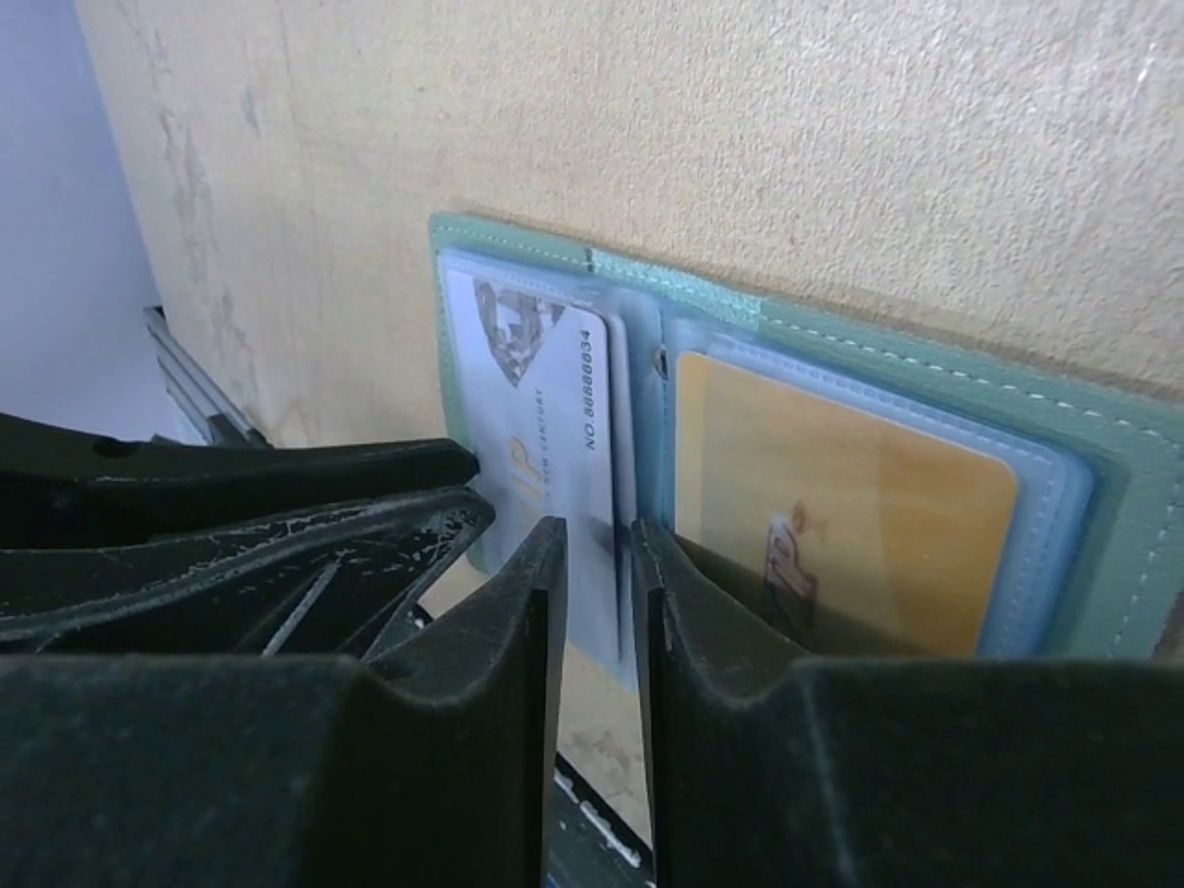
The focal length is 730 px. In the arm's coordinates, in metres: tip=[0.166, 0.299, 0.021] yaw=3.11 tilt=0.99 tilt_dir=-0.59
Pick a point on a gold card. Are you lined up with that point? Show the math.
Gold card: pixel (842, 493)
Where the gripper would land if lowered vertically: (618, 523)
Gap right in the picture ≈ 0.049 m
Gap up in the picture ≈ 0.027 m
Picture right, in the arm's axes = (cos(yaw), sin(yaw)) = (cos(3.11), sin(3.11)) = (-1.000, 0.032)
Picture up, in the arm's axes = (-sin(yaw), cos(yaw)) = (-0.032, -1.000)
Move = gap right · picture right + gap up · picture up = 0.049 · (-1.000, 0.032) + 0.027 · (-0.032, -1.000) = (-0.050, -0.025) m
New position = tip + move = (0.166, 0.299) + (-0.050, -0.025) = (0.116, 0.274) m
Distance to move = √((-0.050)² + (-0.025)²) = 0.056 m
Lined up (within 0.02 m)? 0.056 ≥ 0.02, so no
